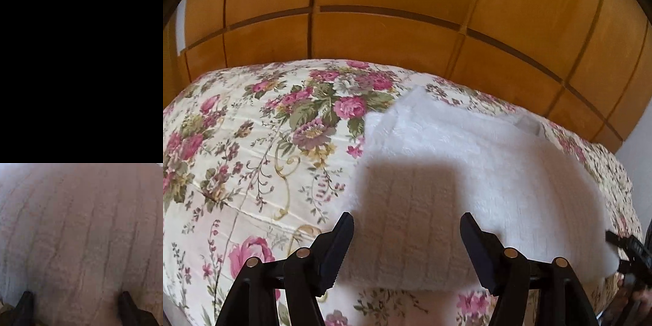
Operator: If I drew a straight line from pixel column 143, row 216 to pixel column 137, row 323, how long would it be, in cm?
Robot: Looks like 8.6 centimeters.
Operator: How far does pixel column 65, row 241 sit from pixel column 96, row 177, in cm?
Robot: About 7.7 centimeters.
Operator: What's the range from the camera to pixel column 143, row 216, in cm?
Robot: Depth: 13.6 centimeters.
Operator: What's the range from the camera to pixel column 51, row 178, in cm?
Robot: It's about 15.8 centimeters away.
